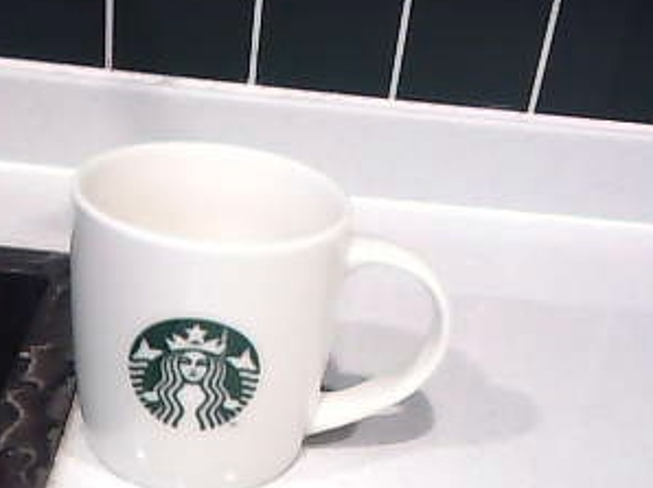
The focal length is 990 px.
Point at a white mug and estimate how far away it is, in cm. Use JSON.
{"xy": [211, 316], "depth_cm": 28.2}
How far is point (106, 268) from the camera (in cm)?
28.5
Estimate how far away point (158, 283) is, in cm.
27.8
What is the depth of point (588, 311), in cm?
47.1
